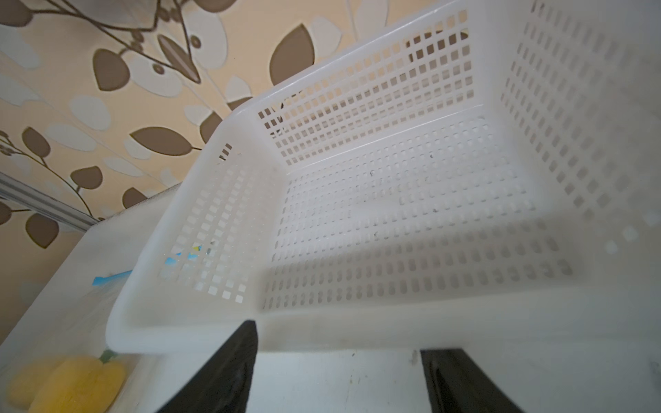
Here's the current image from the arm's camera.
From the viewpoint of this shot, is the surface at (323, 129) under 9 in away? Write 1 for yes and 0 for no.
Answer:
0
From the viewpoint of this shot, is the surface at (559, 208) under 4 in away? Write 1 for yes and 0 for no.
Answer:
0
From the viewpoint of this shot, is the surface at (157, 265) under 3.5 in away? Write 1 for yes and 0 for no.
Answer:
0
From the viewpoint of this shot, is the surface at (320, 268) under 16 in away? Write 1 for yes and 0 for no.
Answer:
1
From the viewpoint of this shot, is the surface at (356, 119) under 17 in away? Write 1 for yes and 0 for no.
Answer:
1
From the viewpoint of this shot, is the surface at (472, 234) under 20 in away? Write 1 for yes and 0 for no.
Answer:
1
